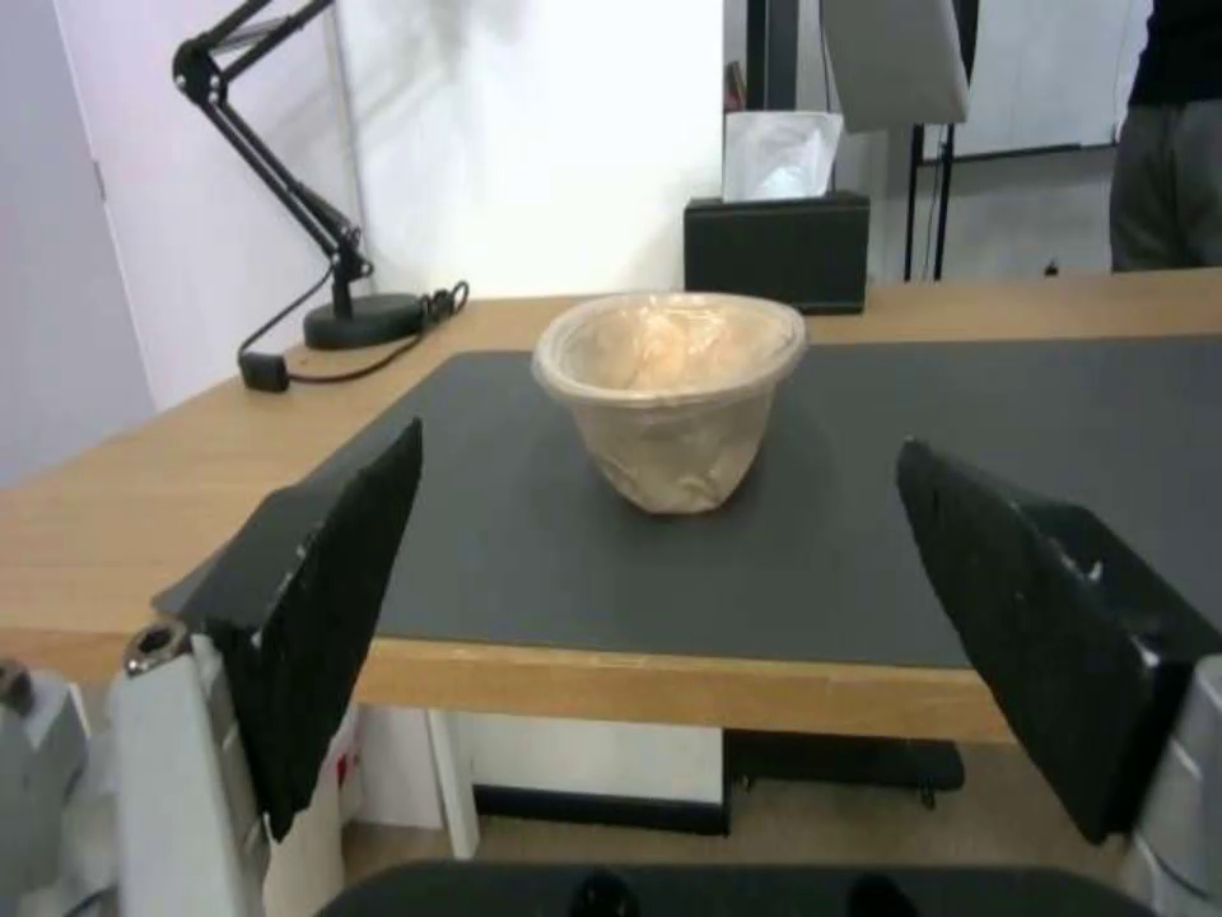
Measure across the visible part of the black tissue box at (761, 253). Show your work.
Real size ≈ 19.4 cm
Opposite edges: (684, 253), (866, 253)
Apparent size = 866 − 684 = 182 px
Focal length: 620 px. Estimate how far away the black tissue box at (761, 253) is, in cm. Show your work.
Depth = focal length × real size ÷ apparent size = 620 × 19.4 ÷ 182 = 66.1 cm
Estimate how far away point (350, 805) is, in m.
1.21
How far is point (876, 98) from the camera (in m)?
1.89
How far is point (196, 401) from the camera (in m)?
0.58
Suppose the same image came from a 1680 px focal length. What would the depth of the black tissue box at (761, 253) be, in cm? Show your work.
Depth = focal length × real size ÷ apparent size = 1680 × 19.4 ÷ 182 = 179.1 cm
